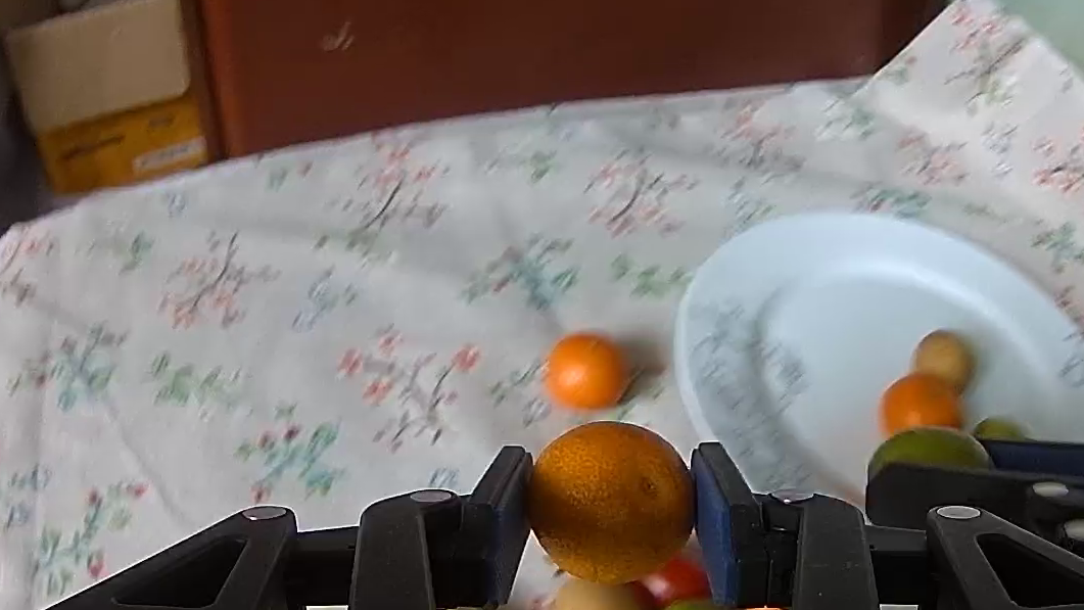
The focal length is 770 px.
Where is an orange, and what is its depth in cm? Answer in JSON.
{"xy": [613, 499], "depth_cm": 13.2}
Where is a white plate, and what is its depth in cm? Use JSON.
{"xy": [806, 314], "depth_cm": 32.5}
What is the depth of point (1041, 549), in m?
0.080
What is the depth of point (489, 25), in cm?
35.5
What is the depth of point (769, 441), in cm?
26.5
